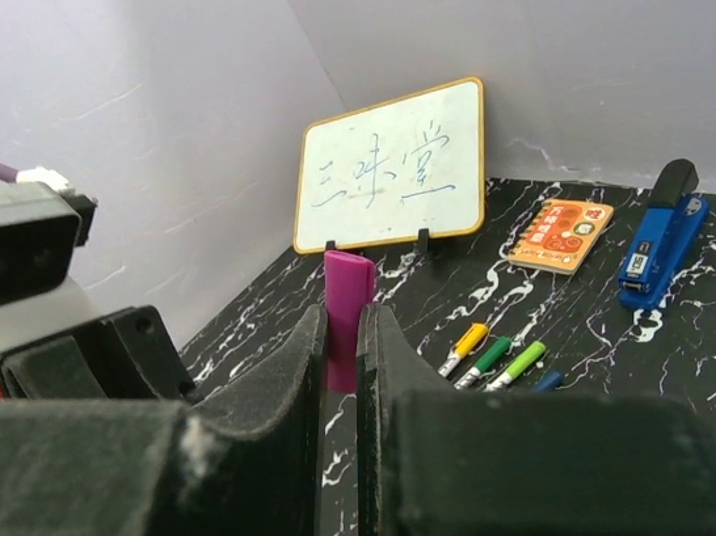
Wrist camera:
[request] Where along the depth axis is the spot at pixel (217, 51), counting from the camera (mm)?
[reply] Roughly 756 millimeters.
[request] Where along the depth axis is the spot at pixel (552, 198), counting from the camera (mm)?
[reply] Roughly 623 millimeters.
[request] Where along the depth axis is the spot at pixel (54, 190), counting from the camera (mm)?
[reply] Roughly 204 millimeters.
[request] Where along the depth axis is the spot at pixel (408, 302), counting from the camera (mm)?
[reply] Roughly 608 millimeters.
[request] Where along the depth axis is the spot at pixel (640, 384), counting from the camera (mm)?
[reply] Roughly 396 millimeters.
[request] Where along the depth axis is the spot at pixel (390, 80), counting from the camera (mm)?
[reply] Roughly 779 millimeters.
